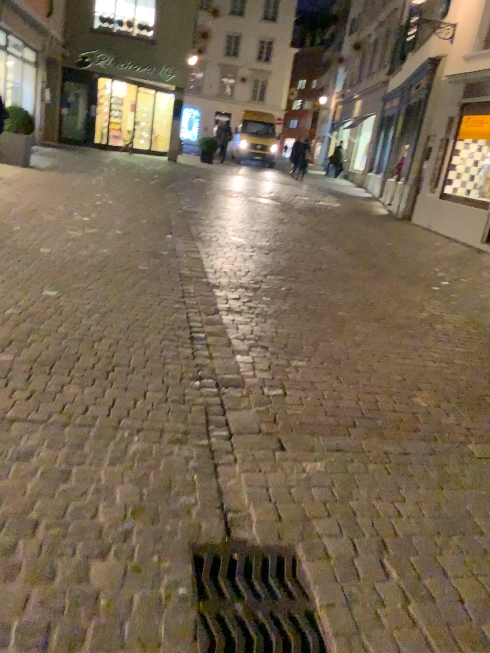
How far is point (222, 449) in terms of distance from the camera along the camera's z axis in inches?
99.3

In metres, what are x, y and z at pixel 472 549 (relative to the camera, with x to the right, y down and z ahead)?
(0.85, 0.84, 2.10)

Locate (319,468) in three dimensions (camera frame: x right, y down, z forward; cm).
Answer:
(33, 63, 248)

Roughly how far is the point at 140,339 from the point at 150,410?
93cm

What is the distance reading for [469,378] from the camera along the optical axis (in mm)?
3835

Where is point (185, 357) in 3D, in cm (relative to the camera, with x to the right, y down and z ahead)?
(-37, 19, 345)

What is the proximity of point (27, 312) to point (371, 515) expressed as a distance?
8.26 feet

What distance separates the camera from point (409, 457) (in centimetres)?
269

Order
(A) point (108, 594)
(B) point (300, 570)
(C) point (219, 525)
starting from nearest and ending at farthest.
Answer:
(A) point (108, 594)
(B) point (300, 570)
(C) point (219, 525)

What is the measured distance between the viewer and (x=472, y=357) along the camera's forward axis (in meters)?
4.25

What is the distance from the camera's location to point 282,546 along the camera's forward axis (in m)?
1.99

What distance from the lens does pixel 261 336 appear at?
13.2 feet

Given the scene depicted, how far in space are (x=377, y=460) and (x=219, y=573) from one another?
106 centimetres

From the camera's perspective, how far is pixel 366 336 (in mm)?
4380

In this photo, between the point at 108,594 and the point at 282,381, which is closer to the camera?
the point at 108,594

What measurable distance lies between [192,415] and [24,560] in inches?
46.6

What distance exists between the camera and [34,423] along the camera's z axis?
96.1 inches

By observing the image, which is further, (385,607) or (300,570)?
(300,570)

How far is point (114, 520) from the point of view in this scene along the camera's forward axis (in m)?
1.95

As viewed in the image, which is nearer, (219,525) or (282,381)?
(219,525)

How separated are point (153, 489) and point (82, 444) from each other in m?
0.40

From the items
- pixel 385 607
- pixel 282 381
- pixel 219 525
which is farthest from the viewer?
pixel 282 381

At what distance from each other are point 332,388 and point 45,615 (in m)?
2.13
